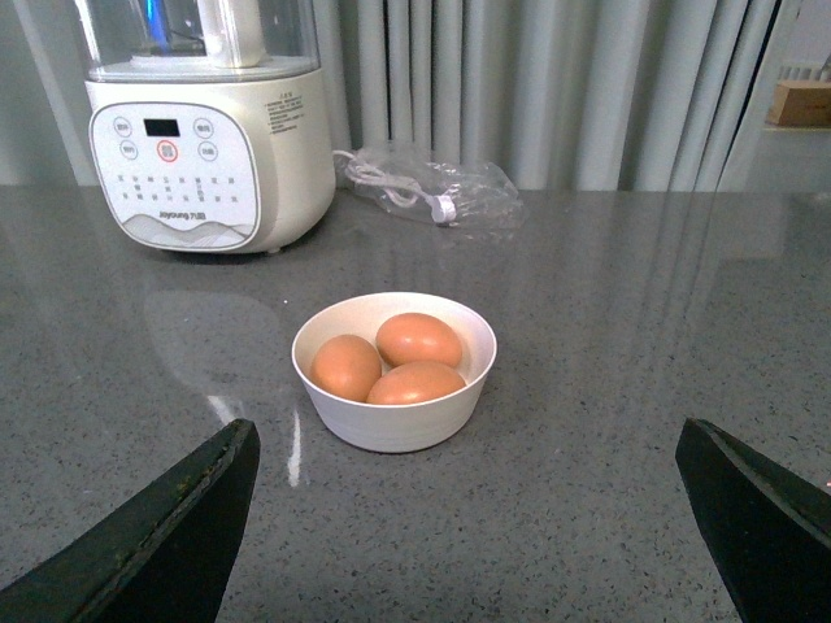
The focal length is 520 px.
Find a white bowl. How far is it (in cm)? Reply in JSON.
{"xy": [370, 427], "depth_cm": 26.6}
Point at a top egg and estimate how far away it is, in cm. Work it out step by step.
Pixel: (413, 336)
Edge pixels: (375, 340), (460, 340)
Apparent span = 460 - 375 = 85 px
Real span ≈ 5.4 cm
Depth = focal length * real span / apparent span = 520 * 5.4 / 85 = 33.0 cm
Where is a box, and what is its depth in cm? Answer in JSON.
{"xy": [788, 107], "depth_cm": 68.1}
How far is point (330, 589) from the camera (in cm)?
21.9
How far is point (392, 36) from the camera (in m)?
0.619
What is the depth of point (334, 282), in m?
0.470
